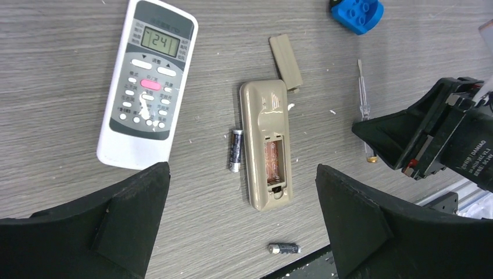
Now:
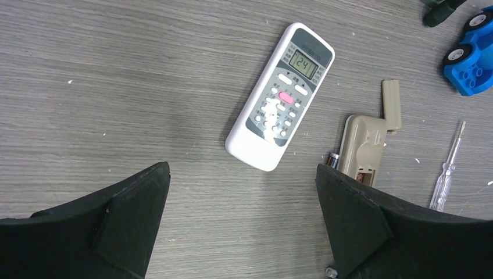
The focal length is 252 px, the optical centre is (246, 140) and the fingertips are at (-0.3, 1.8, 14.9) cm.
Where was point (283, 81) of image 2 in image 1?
[140, 67]
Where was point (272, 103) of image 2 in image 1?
[135, 95]
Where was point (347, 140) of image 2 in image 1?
[245, 112]
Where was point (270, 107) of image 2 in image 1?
[134, 100]
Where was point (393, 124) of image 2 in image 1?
[292, 82]
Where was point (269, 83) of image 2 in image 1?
[123, 73]
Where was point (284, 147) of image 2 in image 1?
[169, 139]
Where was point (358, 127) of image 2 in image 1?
[251, 95]
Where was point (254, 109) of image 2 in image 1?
[115, 107]
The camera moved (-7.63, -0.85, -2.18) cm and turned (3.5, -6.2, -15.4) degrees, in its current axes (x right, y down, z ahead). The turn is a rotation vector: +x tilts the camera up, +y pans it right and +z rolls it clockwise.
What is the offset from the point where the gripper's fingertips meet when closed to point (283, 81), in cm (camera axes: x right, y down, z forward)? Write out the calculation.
Same point in image 1: (140, 67)
Lens distortion: small
Corrected for the turn = (140, 67) rotated by (-3.5, 6.2, 15.4) degrees = (192, 65)
Parallax in x = 192 - 283 = -91 px
Pixels from centre = 192 - 246 = -54 px
Depth = (focal length × move right - pixels from centre × move ahead) / parallax = (252 × (-7.63) - (-54) × (-2.18)) / (-91) = (-1922.76 - 117.72) / (-91) = -2040.48 / (-91) = 22.4 cm
Right of the camera = (x - centre x) × depth / focal length = (283 - 246) × 22.4 / 252 = 3.3 cm
Down from the camera = (y - centre y) × depth / focal length = (81 - 140) × 22.4 / 252 = -5.2 cm
From the fingertips = (right, down, depth) - fingertips = (3.3, -5.2, 22.4) - (-0.3, 1.8, 14.9) = (3.6, -7.0, 7.5) cm
Is that point where the fingertips would close? no
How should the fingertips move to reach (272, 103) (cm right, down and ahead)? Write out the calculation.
Same point in image 1: (135, 95)
Lens distortion: small
Corrected for the turn = (135, 95) rotated by (-3.5, 6.2, 15.4) degrees = (180, 89)
Parallax in x = 180 - 272 = -92 px
Pixels from centre = 180 - 246 = -66 px
Depth = (focal length × move right - pixels from centre × move ahead) / parallax = (252 × (-7.63) - (-66) × (-2.18)) / (-92) = (-1922.76 - 143.88) / (-92) = -2066.64 / (-92) = 22.5 cm
Right of the camera = (x - centre x) × depth / focal length = (272 - 246) × 22.5 / 252 = 2.3 cm
Down from the camera = (y - centre y) × depth / focal length = (103 - 140) × 22.5 / 252 = -3.3 cm
From the fingertips = (right, down, depth) - fingertips = (2.3, -3.3, 22.5) - (-0.3, 1.8, 14.9) = (2.6, -5.1, 7.6) cm
Is that point where the fingertips would close? no
